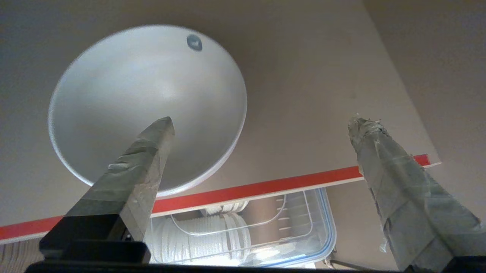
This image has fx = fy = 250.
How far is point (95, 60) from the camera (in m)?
0.171
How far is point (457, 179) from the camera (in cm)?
18.7
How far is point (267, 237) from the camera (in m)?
0.372
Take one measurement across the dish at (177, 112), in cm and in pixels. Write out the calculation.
True size ≈ 12.2 cm
Endpoints: (53, 93), (244, 123)
Size in the image = √((244 - 53)² + (123 - 93)²) = 193 px
